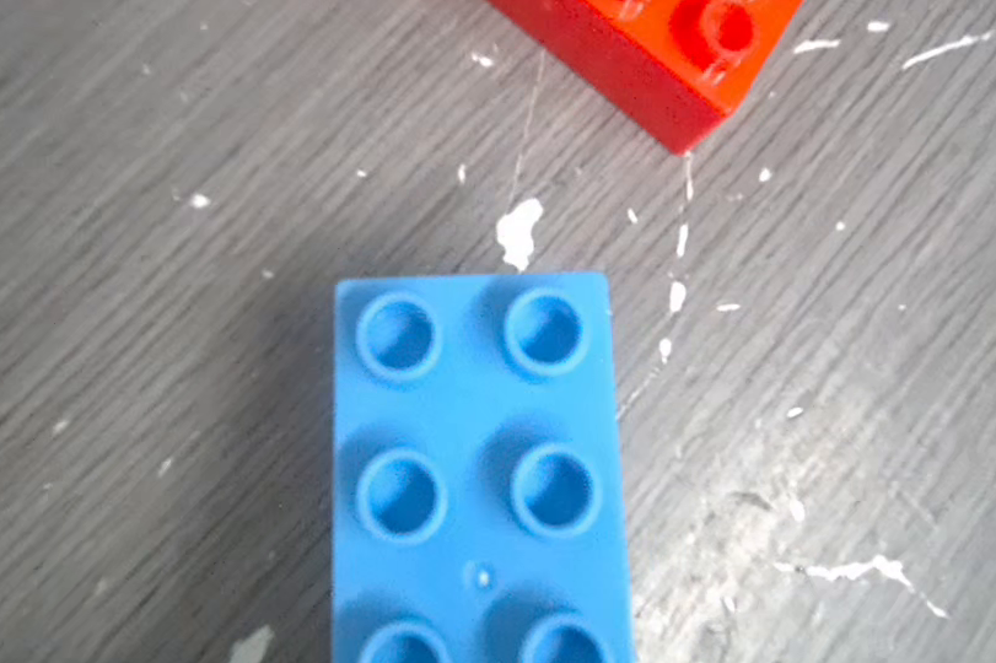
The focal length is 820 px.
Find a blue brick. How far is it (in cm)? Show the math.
Location: (484, 652)
Edge pixels: (334, 616), (629, 600)
Size in the image = sqrt((629 - 334)^2 + (616 - 600)^2) = 295 px
Actual size: about 2.9 cm
Distance from the camera = focal length * actual size / size in the image = 820 * 2.9 / 295 = 8.1 cm
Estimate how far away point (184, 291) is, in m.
0.123
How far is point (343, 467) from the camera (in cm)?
8.5
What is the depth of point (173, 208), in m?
0.125
